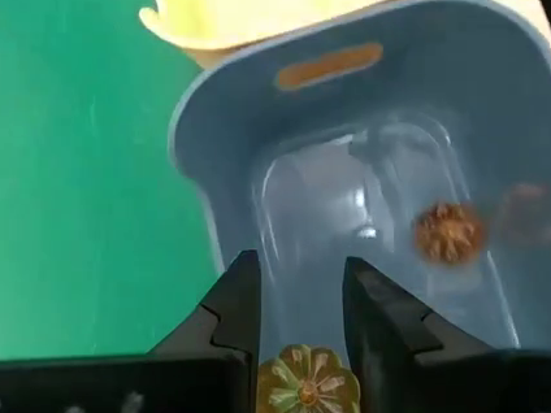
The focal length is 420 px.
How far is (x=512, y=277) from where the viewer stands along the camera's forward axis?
155 millimetres

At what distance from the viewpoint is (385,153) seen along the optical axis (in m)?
0.172

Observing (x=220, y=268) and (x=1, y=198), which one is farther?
(x=1, y=198)

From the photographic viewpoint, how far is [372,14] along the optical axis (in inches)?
4.88

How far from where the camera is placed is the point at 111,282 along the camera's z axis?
7.13 inches

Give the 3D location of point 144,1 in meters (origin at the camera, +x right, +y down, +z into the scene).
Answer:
(-0.064, -0.101, 0.204)

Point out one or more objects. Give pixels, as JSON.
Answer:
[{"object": "small orange pumpkin-like trinket", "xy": [307, 388]}]

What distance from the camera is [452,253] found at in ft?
0.526

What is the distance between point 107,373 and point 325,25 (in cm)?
11.6

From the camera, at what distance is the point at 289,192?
0.176 metres

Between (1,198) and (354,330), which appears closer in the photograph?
(354,330)

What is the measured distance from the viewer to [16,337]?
0.599 feet

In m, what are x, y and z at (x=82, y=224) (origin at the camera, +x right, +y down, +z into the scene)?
(-0.088, 0.008, 0.188)

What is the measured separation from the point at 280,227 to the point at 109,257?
0.077 metres

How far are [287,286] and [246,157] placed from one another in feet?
0.178

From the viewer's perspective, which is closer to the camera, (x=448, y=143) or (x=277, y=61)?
(x=277, y=61)

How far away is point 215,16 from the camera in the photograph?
0.186 m

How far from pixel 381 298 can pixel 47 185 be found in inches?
6.80
